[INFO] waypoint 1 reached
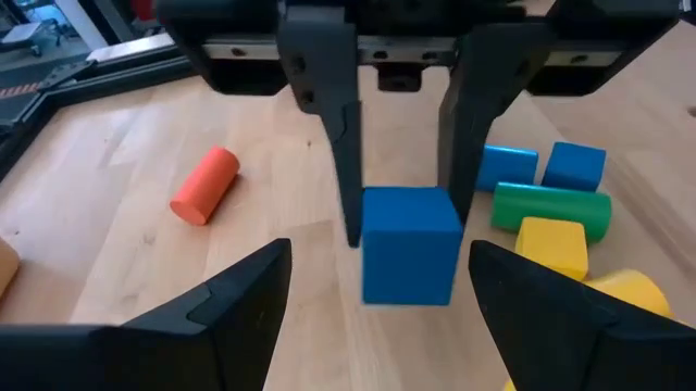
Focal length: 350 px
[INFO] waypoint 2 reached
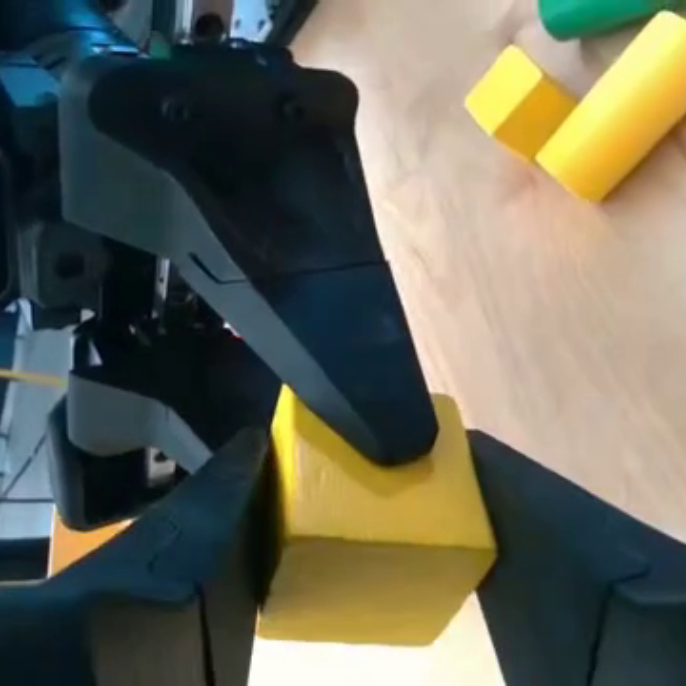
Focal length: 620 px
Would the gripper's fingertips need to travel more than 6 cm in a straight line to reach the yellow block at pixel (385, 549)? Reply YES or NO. NO
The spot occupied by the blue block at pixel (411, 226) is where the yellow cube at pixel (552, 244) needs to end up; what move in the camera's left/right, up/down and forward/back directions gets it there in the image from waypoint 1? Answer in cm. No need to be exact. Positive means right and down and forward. -9, -2, -8
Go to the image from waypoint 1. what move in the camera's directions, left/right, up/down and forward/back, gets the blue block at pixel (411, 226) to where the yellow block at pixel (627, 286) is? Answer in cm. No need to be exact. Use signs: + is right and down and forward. 11, 3, 6
